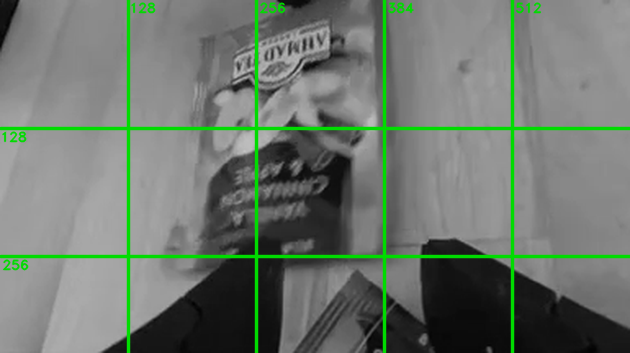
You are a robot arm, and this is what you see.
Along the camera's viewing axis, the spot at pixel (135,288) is 14.3 centimeters out.
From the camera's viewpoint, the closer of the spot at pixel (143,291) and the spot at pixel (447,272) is the spot at pixel (447,272).
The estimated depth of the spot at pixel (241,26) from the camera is 16.1 centimeters.
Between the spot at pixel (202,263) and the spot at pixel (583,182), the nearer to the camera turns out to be the spot at pixel (583,182).
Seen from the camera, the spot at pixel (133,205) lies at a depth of 15.4 centimeters.
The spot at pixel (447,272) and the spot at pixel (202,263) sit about 6.6 centimeters from each other.
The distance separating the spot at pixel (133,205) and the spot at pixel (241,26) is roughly 6.2 centimeters.
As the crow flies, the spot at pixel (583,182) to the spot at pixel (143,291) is 10.7 centimeters.
